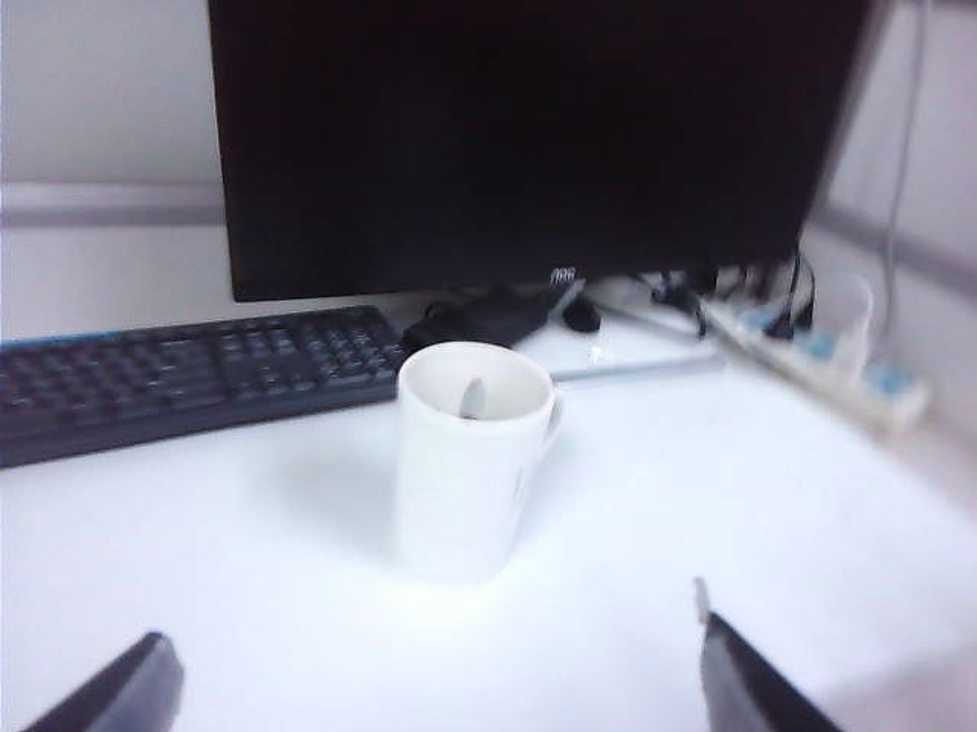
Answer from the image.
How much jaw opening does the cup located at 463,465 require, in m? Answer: ~0.075 metres
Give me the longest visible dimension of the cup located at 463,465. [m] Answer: ~0.137 metres
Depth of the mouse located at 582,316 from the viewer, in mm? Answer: ~726 millimetres
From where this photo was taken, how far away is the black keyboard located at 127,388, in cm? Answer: ~49.1 centimetres
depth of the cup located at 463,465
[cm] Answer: ~35.3 centimetres
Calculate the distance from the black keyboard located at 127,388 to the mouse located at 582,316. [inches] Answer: ~16.8 inches
